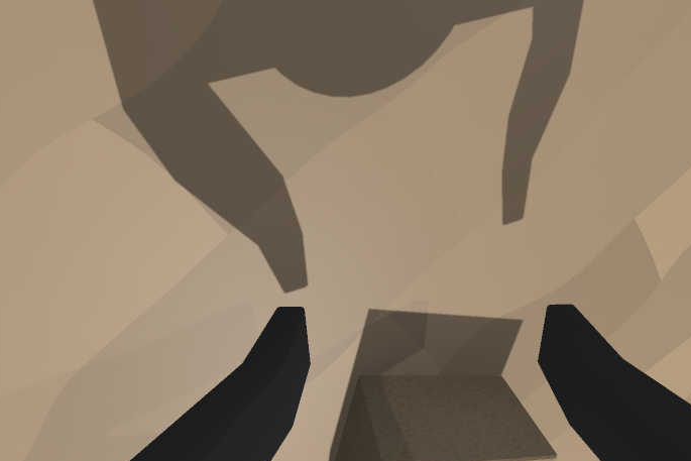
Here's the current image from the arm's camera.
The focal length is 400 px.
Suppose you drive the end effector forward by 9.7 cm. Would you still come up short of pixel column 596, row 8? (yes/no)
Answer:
no
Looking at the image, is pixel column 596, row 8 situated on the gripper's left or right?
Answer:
right
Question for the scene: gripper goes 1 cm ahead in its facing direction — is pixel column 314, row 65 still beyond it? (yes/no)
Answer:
yes
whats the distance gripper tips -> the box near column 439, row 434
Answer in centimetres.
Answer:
4.9 cm
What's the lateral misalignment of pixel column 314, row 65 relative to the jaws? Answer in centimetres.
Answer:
3.3 cm to the left
